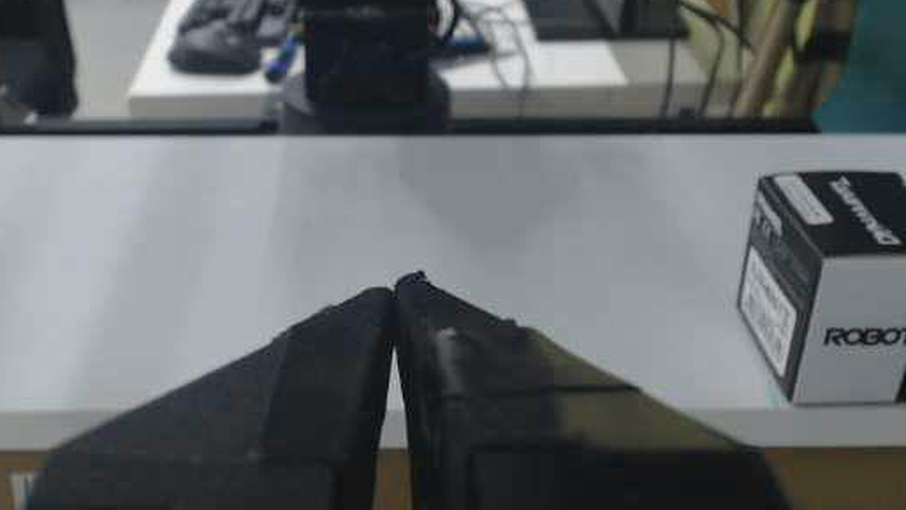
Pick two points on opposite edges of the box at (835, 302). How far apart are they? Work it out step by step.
Real span ≈ 7.9 cm
Edges: (835, 171), (835, 405)
Apparent span = 405 - 171 = 234 px
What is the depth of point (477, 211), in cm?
47.9
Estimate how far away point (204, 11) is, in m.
1.322
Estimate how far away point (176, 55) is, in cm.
122.6
